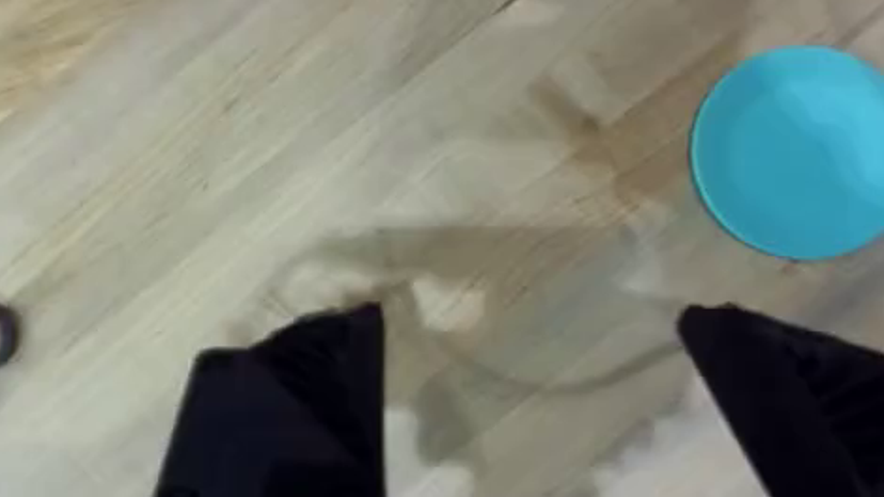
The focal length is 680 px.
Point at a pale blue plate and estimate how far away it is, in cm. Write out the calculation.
Position in the image: (804, 159)
Edges: (805, 48), (805, 258)
Size in the image = 258 − 48 = 210 px
Physical size ≈ 11.4 cm
Depth = focal length × physical size / size in the image = 680 × 11.4 / 210 = 36.9 cm
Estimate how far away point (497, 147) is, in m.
0.387
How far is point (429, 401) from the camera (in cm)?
38.2
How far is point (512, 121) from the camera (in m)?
0.388
